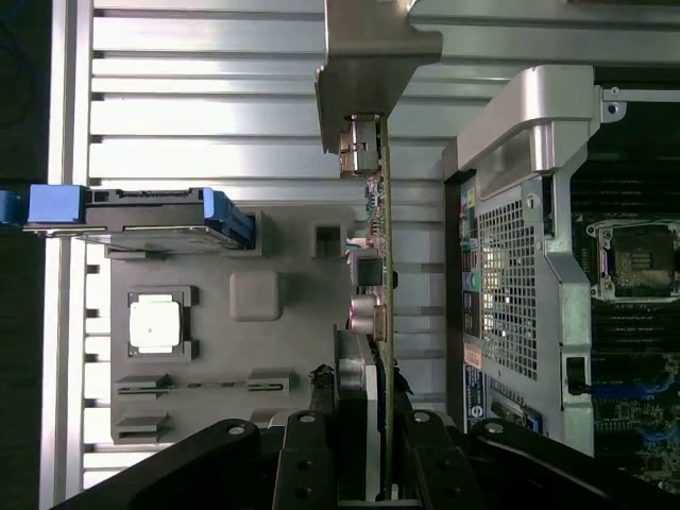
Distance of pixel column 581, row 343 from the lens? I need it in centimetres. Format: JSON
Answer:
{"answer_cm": 21.9}
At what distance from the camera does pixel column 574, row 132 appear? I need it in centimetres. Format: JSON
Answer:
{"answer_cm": 22.7}
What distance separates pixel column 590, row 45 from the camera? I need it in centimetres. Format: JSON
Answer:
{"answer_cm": 40.1}
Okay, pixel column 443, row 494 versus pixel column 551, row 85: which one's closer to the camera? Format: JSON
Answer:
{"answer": "pixel column 443, row 494"}
